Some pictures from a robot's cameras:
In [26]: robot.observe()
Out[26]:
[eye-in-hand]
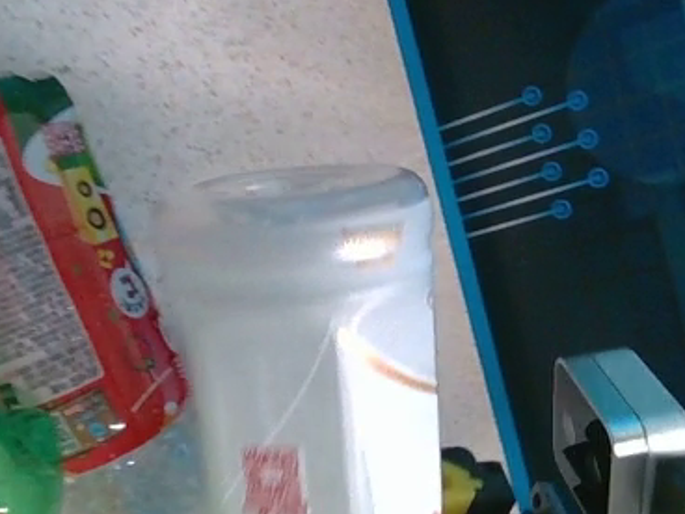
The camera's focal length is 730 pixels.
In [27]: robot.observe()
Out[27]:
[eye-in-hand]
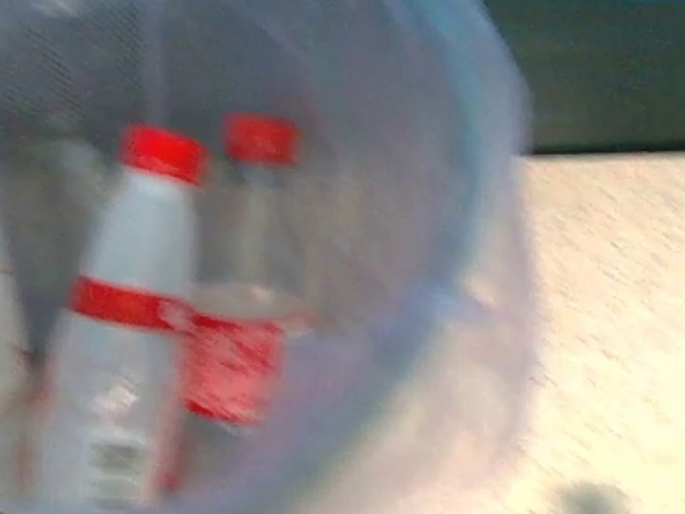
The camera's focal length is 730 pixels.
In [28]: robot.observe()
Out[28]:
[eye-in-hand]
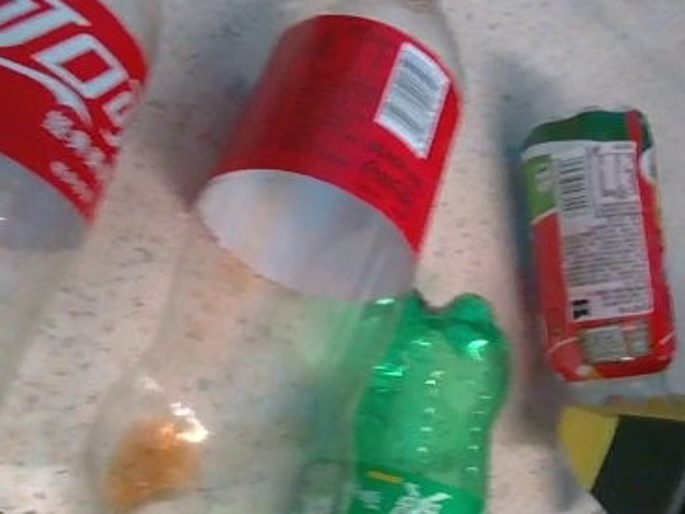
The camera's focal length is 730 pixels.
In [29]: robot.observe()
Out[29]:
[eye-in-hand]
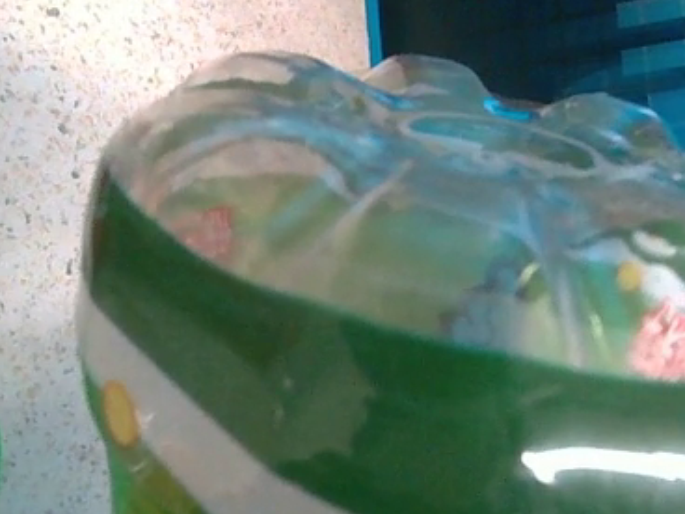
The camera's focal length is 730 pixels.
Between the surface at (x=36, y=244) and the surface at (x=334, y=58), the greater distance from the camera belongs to the surface at (x=334, y=58).
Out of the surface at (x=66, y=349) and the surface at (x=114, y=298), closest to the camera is the surface at (x=114, y=298).
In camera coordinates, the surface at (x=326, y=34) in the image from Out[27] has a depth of 25.9 cm.
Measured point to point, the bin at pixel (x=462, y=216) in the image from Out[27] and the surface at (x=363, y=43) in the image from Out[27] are 10.3 cm apart.
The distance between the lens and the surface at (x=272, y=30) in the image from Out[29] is 46.7 cm.
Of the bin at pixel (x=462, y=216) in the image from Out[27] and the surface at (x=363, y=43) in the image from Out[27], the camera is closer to the bin at pixel (x=462, y=216) in the image from Out[27].
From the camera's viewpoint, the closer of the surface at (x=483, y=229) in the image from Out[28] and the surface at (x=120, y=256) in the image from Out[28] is the surface at (x=120, y=256) in the image from Out[28].
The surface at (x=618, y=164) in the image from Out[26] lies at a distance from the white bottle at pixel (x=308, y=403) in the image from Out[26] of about 56.0 cm.
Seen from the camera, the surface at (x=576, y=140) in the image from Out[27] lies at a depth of 55.2 cm.
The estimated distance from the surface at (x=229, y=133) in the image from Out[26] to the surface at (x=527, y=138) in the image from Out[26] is 36.6 cm.
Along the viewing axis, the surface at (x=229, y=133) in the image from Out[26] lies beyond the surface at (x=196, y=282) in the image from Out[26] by 25.3 cm.
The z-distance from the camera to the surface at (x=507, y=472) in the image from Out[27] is 42.1 cm.
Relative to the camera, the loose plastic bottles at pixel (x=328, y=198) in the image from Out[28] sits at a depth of 20.0 cm.
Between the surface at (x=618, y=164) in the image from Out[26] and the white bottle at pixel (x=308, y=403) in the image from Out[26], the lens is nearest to the white bottle at pixel (x=308, y=403) in the image from Out[26].
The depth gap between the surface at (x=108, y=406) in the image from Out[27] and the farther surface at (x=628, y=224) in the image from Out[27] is 25.0 cm.
